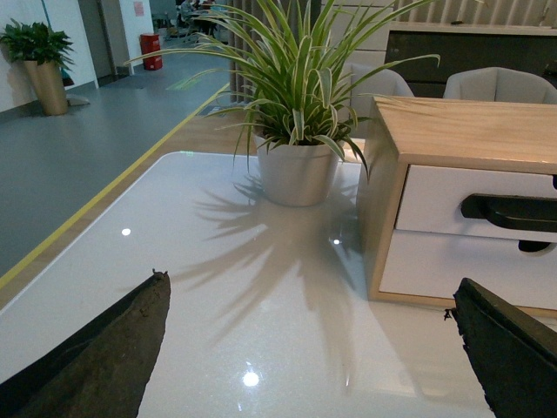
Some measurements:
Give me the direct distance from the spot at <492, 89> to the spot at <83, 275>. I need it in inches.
53.6 in
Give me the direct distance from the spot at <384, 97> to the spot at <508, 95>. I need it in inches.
35.9 in
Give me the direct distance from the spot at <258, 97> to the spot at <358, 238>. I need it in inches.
11.8 in
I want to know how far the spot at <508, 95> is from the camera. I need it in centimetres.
118.7 cm
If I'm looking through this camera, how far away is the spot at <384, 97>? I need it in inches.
22.0 in
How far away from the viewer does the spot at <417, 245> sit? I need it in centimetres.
40.4 cm
